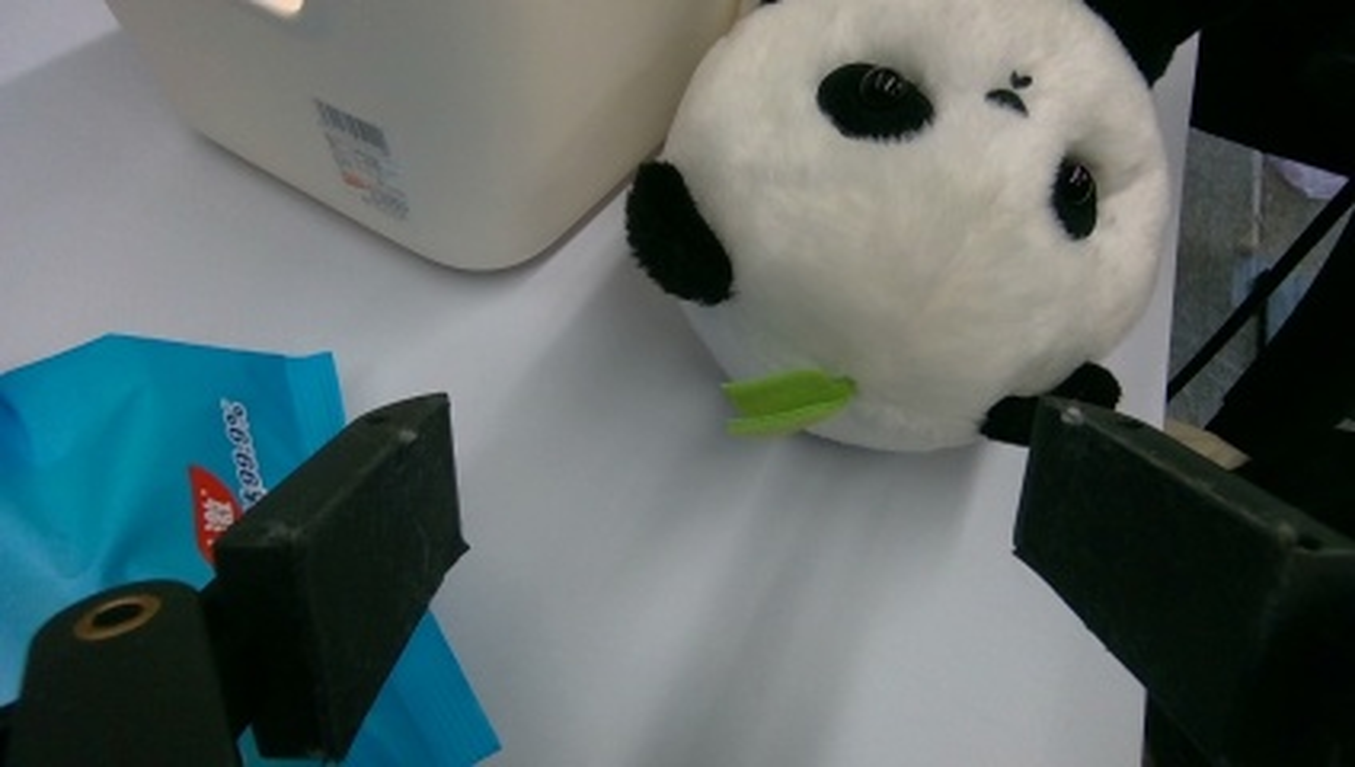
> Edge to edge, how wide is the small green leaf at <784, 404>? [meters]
Just about 0.014 m.
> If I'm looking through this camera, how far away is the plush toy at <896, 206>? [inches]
5.8 in, roughly.
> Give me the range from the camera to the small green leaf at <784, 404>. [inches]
I'd say 6.4 in.
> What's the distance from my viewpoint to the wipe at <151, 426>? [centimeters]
Approximately 13.4 cm.
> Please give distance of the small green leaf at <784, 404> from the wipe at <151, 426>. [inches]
Around 5.2 in.
